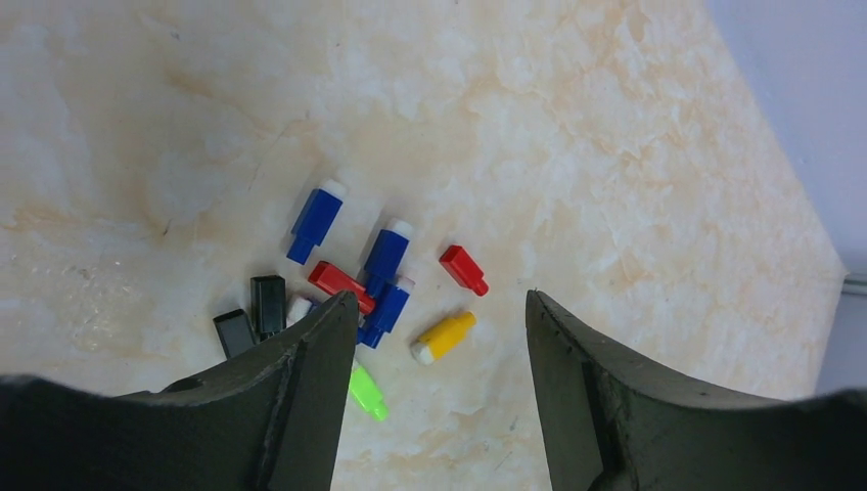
1. Is the target, the green cap @ <365, 393>, left or right of where the fingers are? Reply in plain English.
Left.
2. Is the yellow cap @ <441, 338> less than 7 cm from where the fingers end? (Y/N)
N
3. Give me the range from the camera to the green cap @ <365, 393>. Reply in plain English.
It's about 22.1 cm away.
